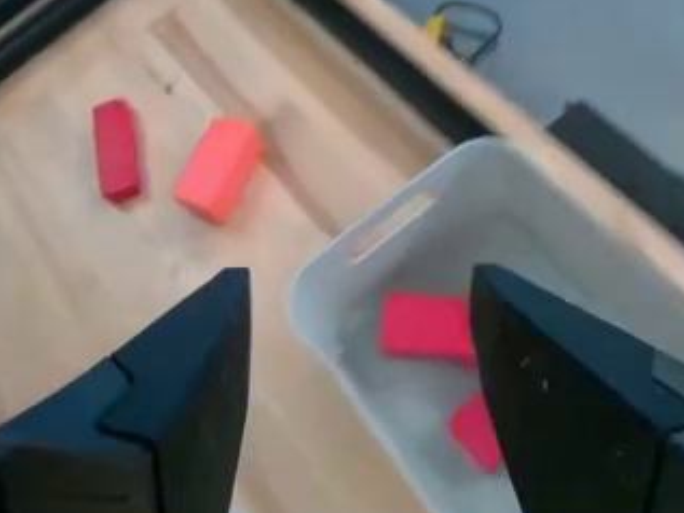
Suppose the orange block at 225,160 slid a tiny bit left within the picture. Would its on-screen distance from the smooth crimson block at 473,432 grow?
yes
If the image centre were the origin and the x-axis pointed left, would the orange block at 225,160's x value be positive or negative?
positive
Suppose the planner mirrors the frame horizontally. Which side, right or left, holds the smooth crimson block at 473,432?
left
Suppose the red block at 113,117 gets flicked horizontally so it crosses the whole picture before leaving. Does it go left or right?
right
